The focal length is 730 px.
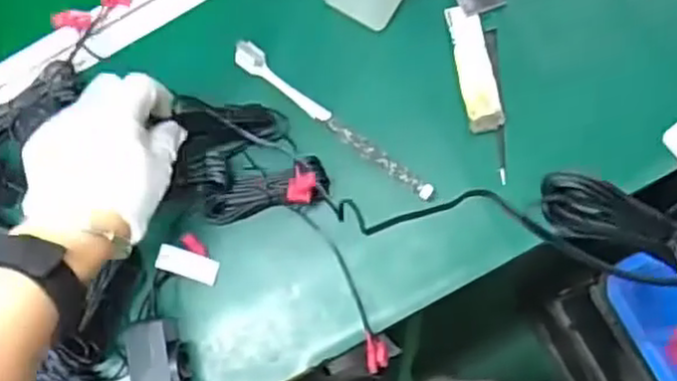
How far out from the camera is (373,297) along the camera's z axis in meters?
0.53

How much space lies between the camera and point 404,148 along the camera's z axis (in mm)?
554

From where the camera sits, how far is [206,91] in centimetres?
54.7

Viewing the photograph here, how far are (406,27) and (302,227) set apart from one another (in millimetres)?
170

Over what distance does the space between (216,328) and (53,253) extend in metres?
0.18

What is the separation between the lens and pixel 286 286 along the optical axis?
1.782 feet

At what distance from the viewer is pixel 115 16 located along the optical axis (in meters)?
0.59

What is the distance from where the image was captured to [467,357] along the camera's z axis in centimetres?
128.8

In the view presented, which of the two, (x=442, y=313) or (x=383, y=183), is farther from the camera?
(x=442, y=313)

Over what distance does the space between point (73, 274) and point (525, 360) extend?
1029mm

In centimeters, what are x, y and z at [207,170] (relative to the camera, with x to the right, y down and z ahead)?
(-9.5, -1.4, 53.2)

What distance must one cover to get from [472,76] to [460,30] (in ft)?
0.12

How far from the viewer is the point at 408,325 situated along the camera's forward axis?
125.0cm

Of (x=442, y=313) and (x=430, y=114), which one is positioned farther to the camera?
(x=442, y=313)

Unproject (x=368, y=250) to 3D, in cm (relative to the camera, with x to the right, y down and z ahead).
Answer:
(2.2, 4.4, 53.4)

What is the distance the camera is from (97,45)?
22.76 inches

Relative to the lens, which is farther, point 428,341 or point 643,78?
point 428,341

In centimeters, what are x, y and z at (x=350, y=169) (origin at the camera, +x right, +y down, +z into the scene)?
(0.9, -1.5, 54.6)

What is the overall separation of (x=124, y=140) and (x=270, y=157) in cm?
14.1

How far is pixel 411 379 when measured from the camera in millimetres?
1256

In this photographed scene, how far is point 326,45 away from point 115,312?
0.26 meters
